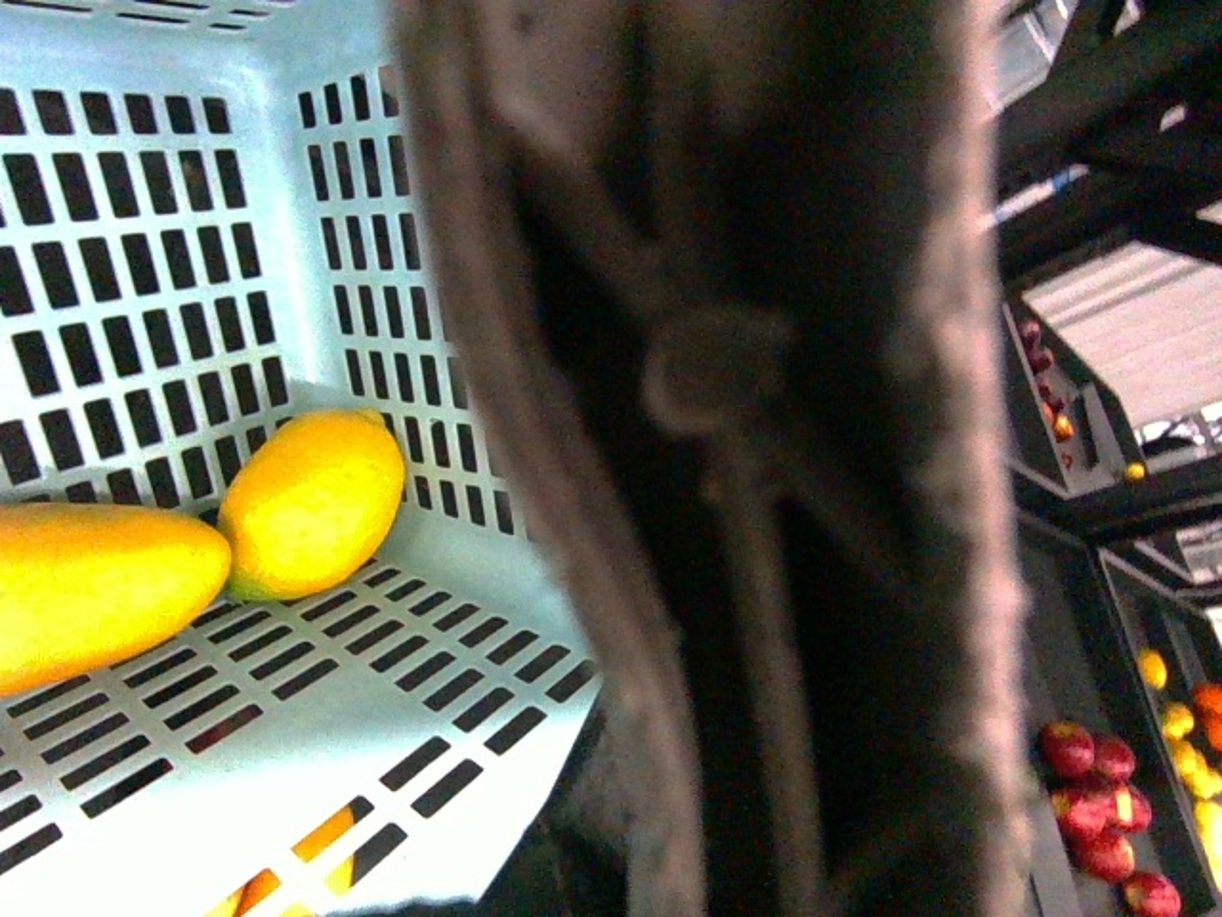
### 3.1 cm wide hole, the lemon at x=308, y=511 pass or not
no

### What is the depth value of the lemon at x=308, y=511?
28 cm

